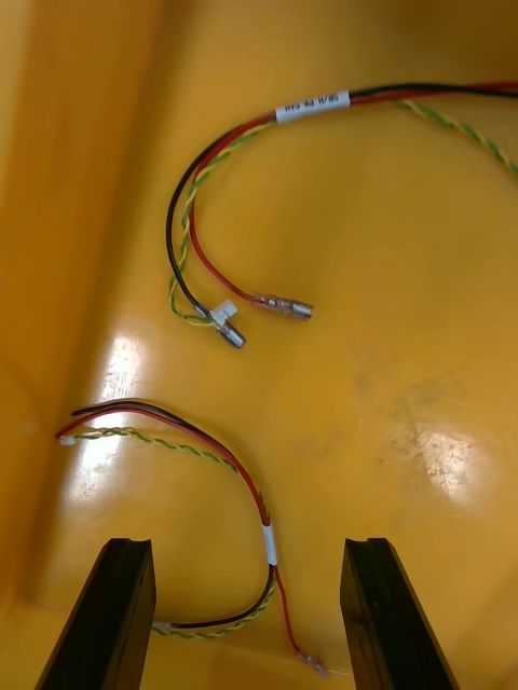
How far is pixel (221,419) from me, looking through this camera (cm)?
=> 17.4 centimeters.
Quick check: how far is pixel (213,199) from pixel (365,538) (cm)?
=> 16.4 centimeters.
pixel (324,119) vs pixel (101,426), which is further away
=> Pixel (101,426).
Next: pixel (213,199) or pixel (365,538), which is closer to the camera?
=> Pixel (213,199).
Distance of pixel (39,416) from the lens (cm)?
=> 15.1 centimeters.
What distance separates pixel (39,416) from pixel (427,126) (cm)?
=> 16.6 centimeters.
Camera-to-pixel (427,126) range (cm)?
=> 13.8 centimeters.
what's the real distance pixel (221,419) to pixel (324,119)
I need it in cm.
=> 11.6 centimeters.
